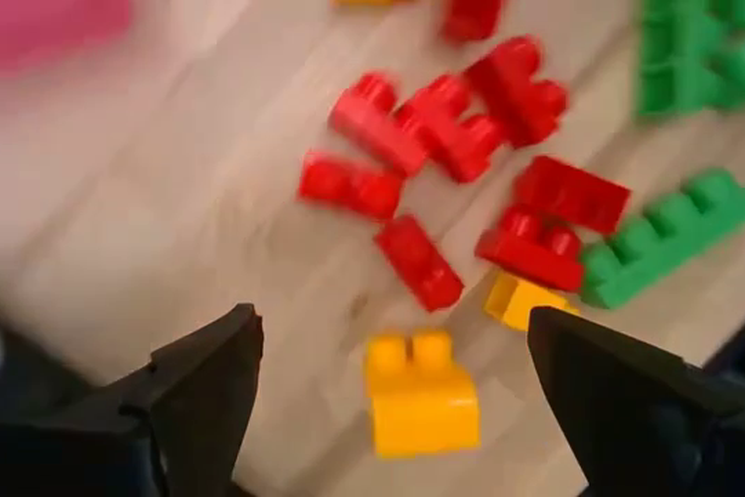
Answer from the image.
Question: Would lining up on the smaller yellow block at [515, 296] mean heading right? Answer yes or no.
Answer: yes

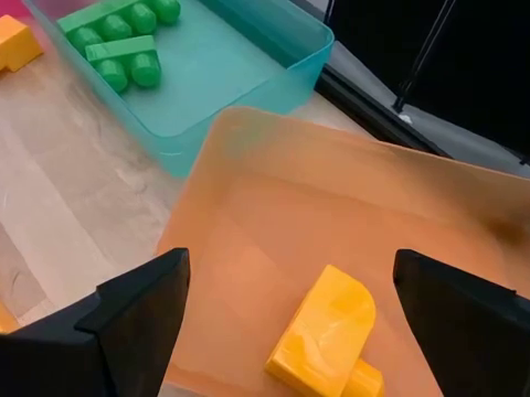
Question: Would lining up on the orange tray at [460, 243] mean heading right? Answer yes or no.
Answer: yes

